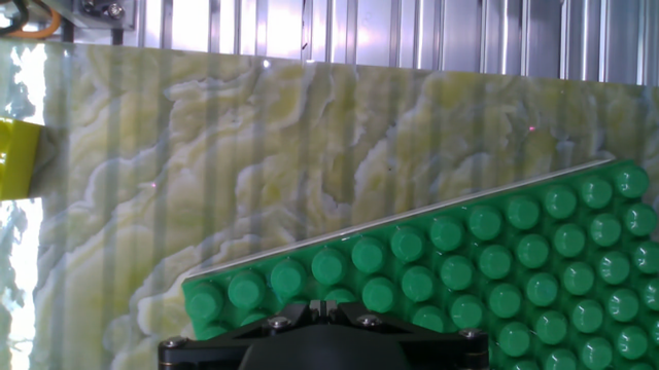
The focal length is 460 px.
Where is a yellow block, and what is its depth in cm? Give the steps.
Position in the image: (19, 133)
Endpoints: (20, 121), (20, 197)
Apparent span = 197 - 121 = 76 px
True span: about 6.2 cm
Distance = focal length * true span / apparent span = 460 * 6.2 / 76 = 37.5 cm
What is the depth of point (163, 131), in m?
0.397
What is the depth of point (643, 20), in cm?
45.0
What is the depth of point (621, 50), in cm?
44.6
